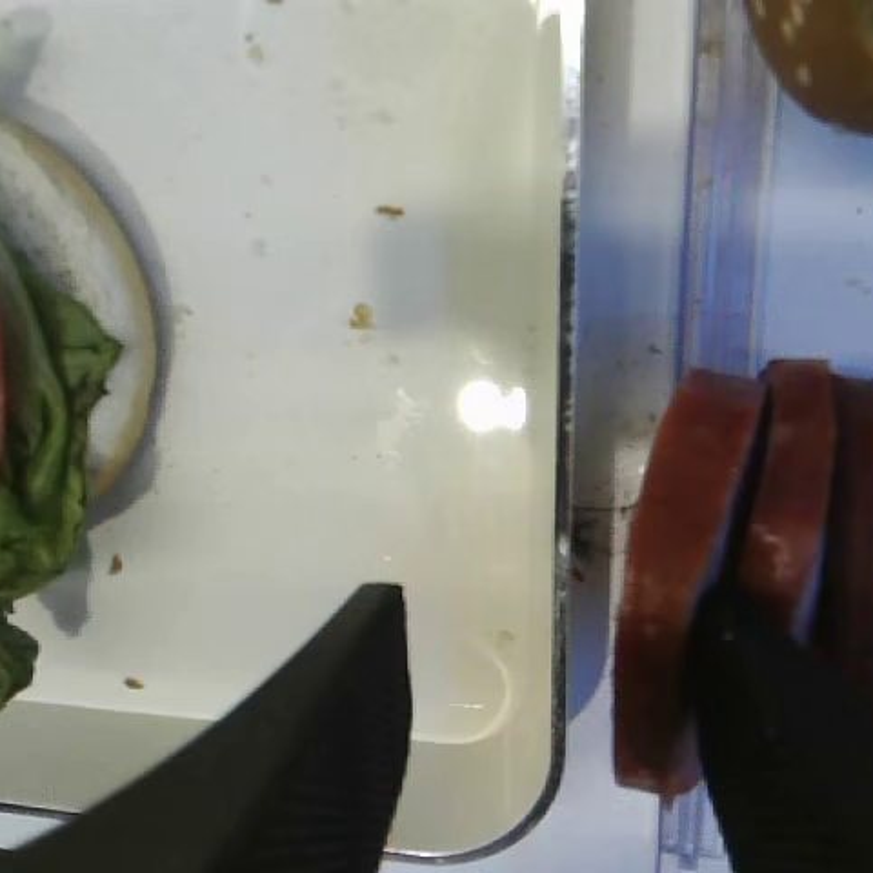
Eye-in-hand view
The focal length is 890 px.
If the end effector wanted to touch the tray @ (330, 173), how should it shift along each of its own axes?
The hand-frame displacement from the fingertips to the tray @ (330, 173) is 42 mm to the left, 48 mm up and 69 mm forward.
